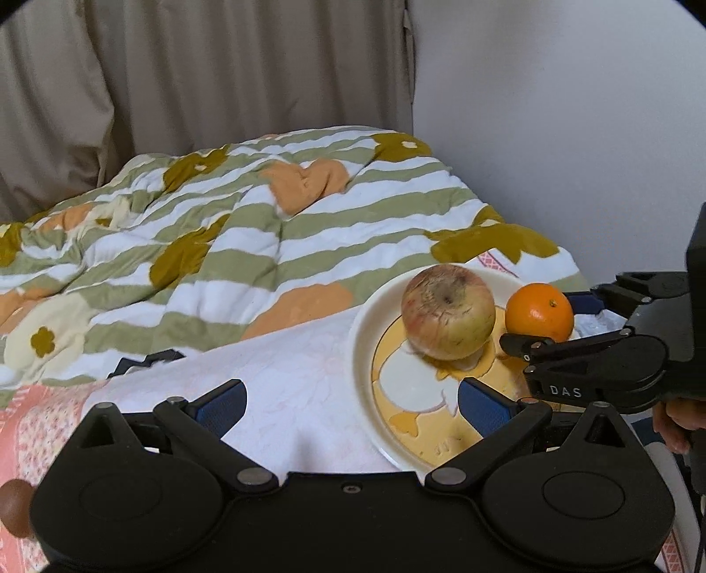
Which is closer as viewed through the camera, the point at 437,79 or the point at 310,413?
the point at 310,413

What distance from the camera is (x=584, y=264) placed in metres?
0.639

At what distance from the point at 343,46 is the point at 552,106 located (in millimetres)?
828

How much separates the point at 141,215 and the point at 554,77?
43.39 inches

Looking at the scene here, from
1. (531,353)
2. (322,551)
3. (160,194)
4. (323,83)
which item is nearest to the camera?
(322,551)

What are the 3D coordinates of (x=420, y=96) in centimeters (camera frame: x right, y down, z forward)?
(25.5, -78.0, 102.1)

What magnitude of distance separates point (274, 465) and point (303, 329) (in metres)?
0.133

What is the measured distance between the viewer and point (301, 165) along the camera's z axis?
0.860 m

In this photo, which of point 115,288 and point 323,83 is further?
point 323,83

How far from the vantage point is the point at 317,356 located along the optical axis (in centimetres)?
26.7

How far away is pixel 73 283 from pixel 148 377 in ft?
1.986

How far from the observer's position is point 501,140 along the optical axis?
760 millimetres

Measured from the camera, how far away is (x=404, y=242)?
563mm

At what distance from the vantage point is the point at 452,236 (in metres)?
0.552

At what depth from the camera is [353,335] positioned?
0.237 metres

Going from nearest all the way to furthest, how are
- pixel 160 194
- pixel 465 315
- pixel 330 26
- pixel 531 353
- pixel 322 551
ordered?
pixel 322 551, pixel 531 353, pixel 465 315, pixel 160 194, pixel 330 26

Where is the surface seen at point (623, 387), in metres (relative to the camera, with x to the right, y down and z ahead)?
(0.129, 0.038, 0.113)

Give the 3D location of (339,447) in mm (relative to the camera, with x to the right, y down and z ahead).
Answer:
(-8, 99, 217)

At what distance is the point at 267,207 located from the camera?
0.656m

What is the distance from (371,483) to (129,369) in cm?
47.1

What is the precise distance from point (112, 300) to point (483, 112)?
1049 millimetres

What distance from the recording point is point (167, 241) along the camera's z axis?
26.03 inches

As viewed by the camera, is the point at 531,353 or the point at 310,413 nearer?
the point at 531,353
